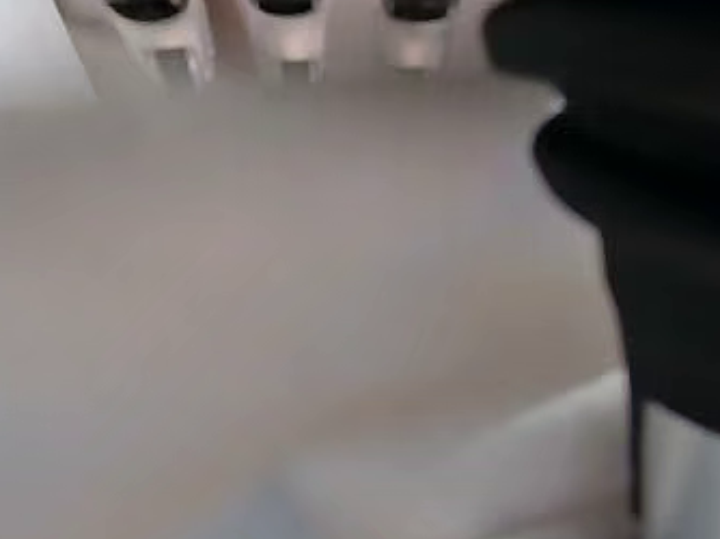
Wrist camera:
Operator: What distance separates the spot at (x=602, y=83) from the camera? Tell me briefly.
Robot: From the viewpoint of this photo, the spot at (x=602, y=83) is 66 mm away.
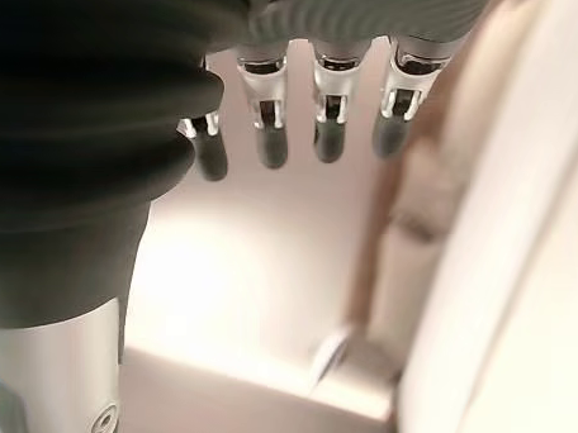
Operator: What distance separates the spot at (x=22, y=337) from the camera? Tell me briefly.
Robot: From the viewpoint of this photo, the spot at (x=22, y=337) is 63 mm away.
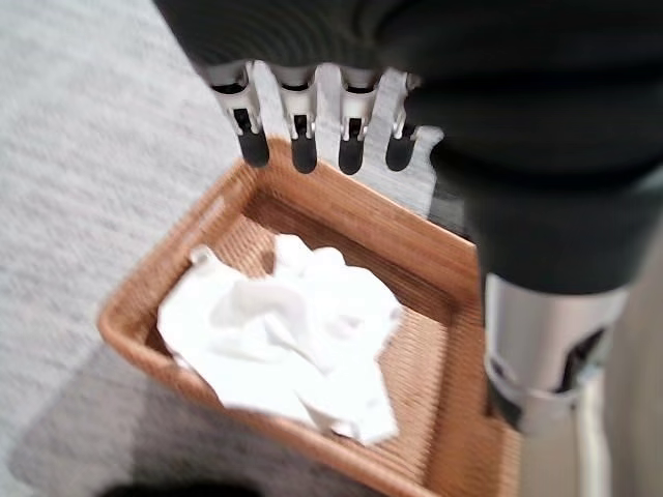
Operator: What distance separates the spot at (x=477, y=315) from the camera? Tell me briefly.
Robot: From the viewpoint of this photo, the spot at (x=477, y=315) is 465 mm away.
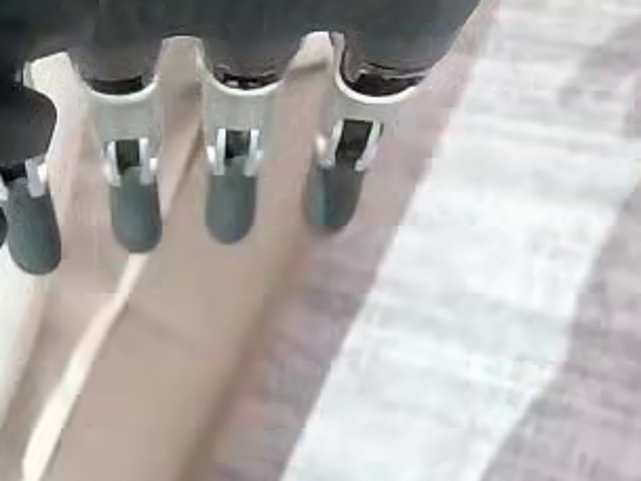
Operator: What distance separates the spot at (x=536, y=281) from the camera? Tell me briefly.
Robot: From the viewpoint of this photo, the spot at (x=536, y=281) is 704 mm away.
